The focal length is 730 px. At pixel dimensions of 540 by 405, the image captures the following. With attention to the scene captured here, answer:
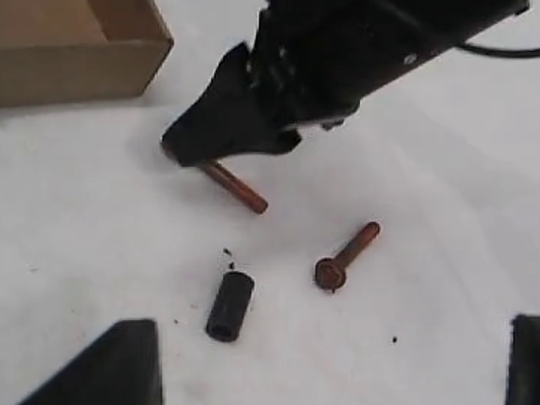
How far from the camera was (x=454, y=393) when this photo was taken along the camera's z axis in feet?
1.473

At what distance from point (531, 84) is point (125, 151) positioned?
1.518 ft

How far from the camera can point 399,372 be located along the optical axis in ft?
1.429

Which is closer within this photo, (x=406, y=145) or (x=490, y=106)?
(x=406, y=145)

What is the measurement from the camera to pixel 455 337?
0.475 m

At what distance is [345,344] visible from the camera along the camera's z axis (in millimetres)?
427

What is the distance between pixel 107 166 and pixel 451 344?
9.48 inches

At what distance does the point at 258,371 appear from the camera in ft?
1.277

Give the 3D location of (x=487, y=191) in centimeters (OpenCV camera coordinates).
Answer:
(17.4, -0.9, 57.9)

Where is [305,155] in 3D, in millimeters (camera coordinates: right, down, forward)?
(24, -32, 495)

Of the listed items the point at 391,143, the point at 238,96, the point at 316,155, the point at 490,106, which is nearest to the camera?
the point at 238,96

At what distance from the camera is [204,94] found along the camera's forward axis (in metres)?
0.368

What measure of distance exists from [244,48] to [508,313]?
28.9cm

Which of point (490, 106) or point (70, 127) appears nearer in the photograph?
point (70, 127)

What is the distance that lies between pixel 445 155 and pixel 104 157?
0.284m

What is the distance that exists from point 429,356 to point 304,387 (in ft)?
0.323

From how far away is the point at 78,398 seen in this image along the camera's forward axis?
3.64 inches

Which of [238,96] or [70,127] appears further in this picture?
[70,127]

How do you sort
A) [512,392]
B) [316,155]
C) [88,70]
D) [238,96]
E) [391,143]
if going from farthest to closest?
[391,143] > [316,155] > [88,70] > [238,96] > [512,392]

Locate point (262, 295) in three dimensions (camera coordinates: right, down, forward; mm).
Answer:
(-4, 52, 415)

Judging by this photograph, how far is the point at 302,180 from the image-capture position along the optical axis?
0.481 meters

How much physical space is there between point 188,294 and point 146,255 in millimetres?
30

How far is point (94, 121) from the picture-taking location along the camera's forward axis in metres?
0.421
